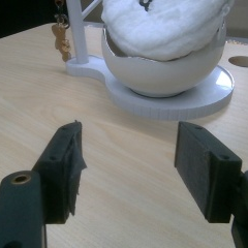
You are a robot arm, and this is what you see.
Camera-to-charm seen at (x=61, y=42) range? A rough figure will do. I'd estimate 0.35 m.
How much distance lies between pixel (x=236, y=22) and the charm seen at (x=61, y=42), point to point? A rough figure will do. ~1.36 m
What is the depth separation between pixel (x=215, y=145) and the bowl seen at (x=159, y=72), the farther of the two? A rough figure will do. It's 0.14 m farther away.
